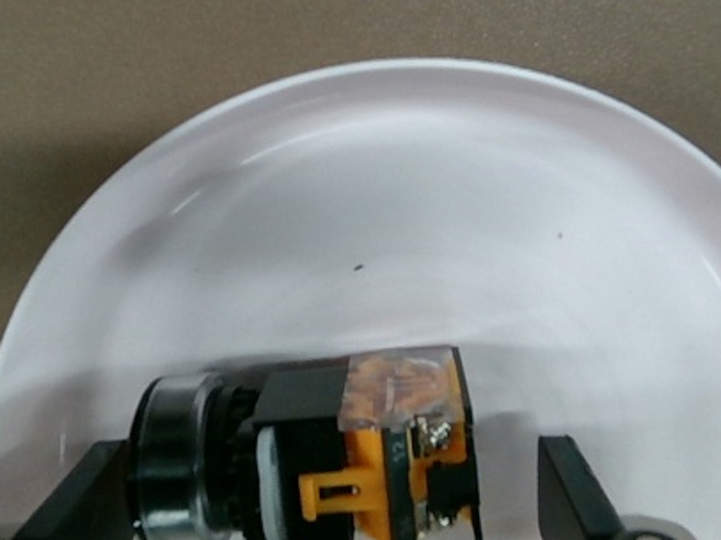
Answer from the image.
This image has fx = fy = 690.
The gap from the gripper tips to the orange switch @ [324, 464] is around 4.0 centimetres.
